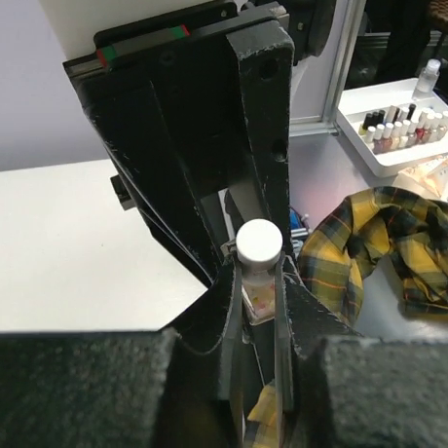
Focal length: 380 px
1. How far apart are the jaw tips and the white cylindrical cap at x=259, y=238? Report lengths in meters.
0.021 metres
